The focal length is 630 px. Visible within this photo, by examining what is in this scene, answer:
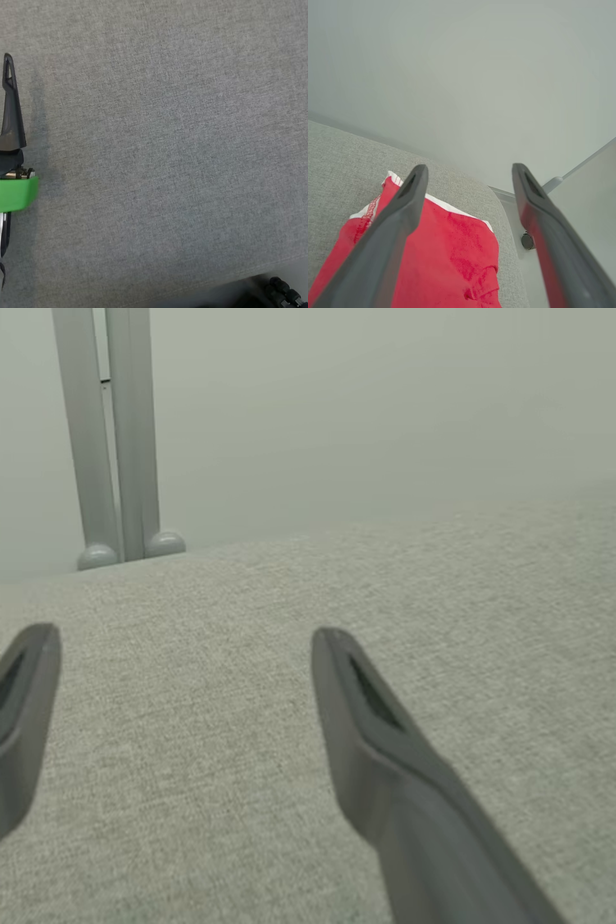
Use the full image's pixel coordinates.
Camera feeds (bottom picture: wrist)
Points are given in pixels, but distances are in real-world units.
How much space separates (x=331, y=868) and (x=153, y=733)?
64 millimetres

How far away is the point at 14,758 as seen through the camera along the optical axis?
0.075m

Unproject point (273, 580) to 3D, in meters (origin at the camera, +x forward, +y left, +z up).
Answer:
(0.275, 0.015, 0.015)

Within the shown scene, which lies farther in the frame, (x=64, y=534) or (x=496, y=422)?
(x=496, y=422)

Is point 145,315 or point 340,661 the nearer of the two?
point 340,661

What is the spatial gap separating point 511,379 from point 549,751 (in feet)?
2.024

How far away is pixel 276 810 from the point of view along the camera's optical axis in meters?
0.160

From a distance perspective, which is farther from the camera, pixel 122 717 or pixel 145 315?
pixel 145 315

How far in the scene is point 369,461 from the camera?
684 mm

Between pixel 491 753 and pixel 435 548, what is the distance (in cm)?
14.3

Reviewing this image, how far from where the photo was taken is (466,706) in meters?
0.202

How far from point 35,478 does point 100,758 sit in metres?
0.424

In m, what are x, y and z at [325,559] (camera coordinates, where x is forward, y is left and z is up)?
(0.298, -0.007, 0.026)

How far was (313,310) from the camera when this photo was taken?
1.875ft

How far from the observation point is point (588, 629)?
0.810 ft

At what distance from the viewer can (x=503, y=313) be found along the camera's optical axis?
669 millimetres

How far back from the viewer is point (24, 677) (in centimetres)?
8.4
